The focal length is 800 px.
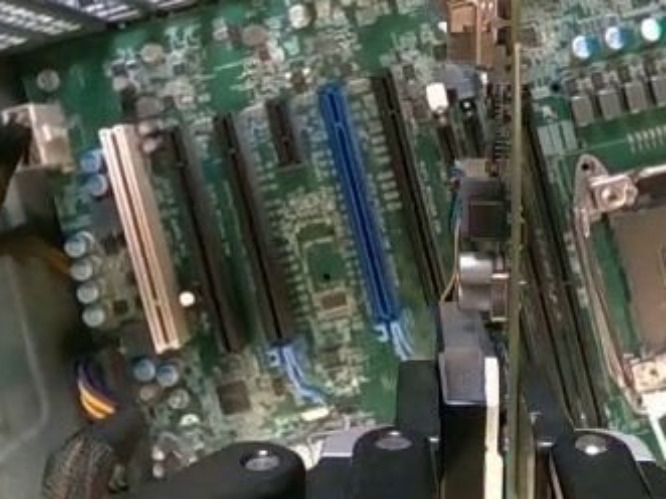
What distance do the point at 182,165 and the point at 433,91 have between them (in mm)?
98

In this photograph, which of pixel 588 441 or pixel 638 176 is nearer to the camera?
pixel 588 441

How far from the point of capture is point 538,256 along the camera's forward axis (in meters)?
0.297

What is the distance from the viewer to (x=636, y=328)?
0.968 ft

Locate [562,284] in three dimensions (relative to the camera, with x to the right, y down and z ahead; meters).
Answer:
(0.087, 0.013, 0.295)

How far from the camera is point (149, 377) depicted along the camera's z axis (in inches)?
12.44

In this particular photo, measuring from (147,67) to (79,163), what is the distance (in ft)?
0.151

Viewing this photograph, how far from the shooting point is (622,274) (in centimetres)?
29.4

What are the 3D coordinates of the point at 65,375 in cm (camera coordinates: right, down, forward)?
(-10.0, 4.7, 31.6)

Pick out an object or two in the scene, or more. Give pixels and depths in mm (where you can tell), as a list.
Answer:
- gpu (500, 262)
- motherboard (296, 284): 312 mm

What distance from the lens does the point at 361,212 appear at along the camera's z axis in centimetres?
29.6

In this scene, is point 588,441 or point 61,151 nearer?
point 588,441

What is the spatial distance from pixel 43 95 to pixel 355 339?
0.505 feet

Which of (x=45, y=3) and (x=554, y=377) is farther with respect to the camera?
(x=554, y=377)

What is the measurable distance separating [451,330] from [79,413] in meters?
0.210

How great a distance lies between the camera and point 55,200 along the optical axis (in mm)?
321

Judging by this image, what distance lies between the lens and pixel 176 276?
1.031ft

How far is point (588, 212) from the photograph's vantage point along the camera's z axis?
29.2 cm
